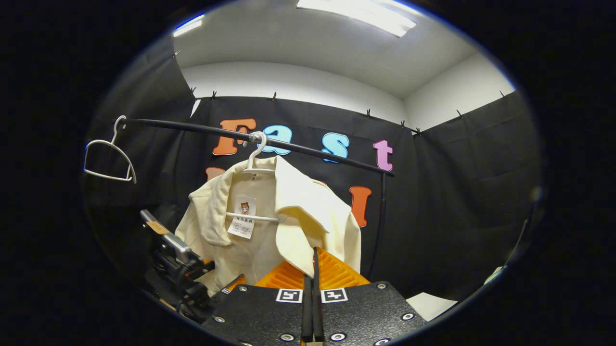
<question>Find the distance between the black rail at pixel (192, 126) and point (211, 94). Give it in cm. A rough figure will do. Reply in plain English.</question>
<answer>About 137 centimetres apart.</answer>
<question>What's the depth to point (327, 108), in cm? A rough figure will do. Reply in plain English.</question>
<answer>The depth is 111 centimetres.</answer>
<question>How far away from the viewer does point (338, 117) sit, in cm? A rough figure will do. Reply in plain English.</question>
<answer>Roughly 110 centimetres.</answer>
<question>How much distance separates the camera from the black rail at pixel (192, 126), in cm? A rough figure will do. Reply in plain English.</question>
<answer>It's about 26 centimetres away.</answer>
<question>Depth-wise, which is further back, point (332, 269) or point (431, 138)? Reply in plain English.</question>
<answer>Farther: point (431, 138)</answer>
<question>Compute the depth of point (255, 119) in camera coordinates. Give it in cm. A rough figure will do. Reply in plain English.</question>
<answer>Depth: 102 centimetres.</answer>
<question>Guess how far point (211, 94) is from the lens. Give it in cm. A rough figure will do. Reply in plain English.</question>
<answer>The depth is 111 centimetres.</answer>
